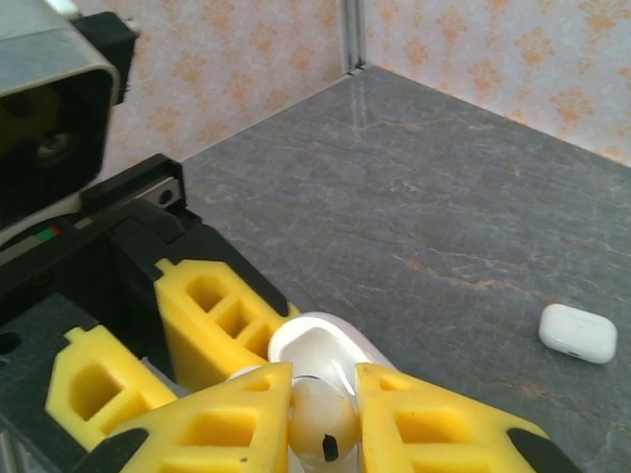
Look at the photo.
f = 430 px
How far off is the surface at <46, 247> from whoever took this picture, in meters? 0.114 m.
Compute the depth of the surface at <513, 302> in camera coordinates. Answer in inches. 16.3 in.
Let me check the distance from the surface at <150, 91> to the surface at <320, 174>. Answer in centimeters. 30.3 cm.
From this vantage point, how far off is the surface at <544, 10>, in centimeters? 53.0 cm.
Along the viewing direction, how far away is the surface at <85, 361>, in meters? 0.099 m.
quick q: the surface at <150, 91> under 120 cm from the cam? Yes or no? Yes.
